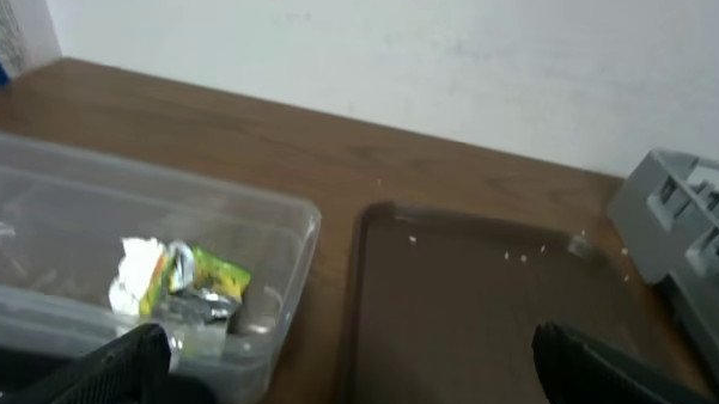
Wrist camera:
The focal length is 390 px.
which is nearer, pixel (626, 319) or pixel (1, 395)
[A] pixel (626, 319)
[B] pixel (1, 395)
[B] pixel (1, 395)

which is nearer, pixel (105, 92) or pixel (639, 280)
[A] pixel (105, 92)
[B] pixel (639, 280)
[B] pixel (639, 280)

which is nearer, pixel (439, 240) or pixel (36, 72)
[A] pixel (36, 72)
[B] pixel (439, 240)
[B] pixel (439, 240)

